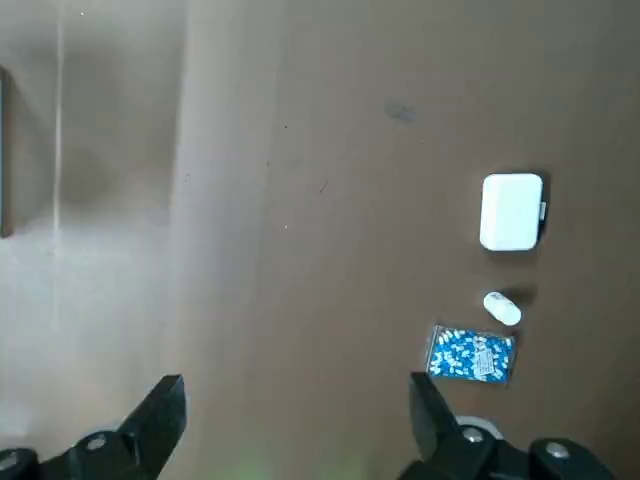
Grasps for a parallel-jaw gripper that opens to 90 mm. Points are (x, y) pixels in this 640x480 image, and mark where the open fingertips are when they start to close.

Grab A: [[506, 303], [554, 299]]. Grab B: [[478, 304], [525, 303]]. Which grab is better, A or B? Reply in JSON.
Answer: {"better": "B", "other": "finger_hits_object"}

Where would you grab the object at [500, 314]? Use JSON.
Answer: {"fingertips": [[489, 320], [513, 294]]}

